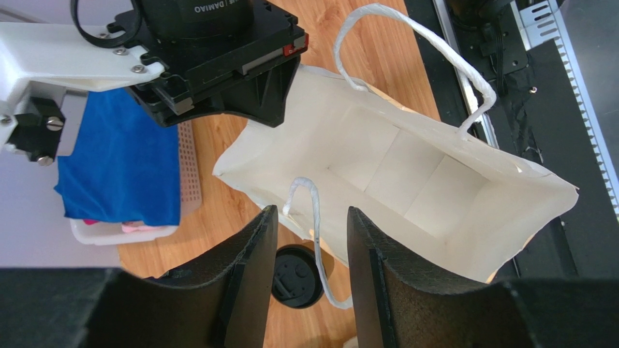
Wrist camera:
Input: Please tell me the depth of pixel (216, 67) as seen from the camera.
Output: 157 millimetres
Input: Distance of pixel (10, 222) from the lens?
Output: 529 millimetres
Input: dist pixel (216, 67) to pixel (10, 222)?
Output: 612 millimetres
Input: Does pixel (446, 24) lie beyond 200 millimetres of the camera?
Output: yes
Input: Camera distance of pixel (370, 239)?
Output: 101 millimetres
Input: In this image, which is closer: pixel (57, 43) or pixel (420, 89)?
Output: pixel (57, 43)
Input: What is the true 3D distance from pixel (420, 89) to pixel (446, 24)?
Output: 95 millimetres
